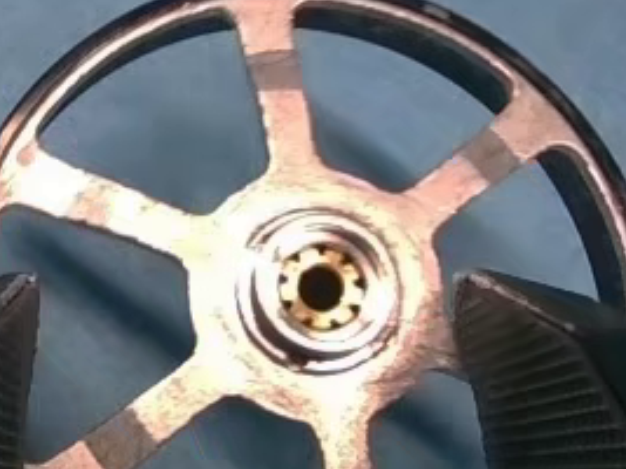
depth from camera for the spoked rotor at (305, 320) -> 10.7cm
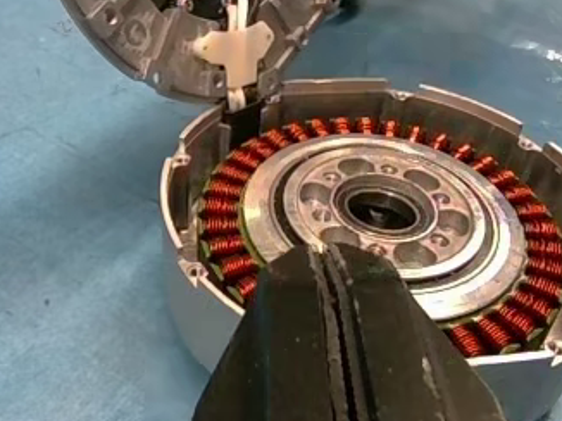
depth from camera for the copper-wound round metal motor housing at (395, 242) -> 14.0cm
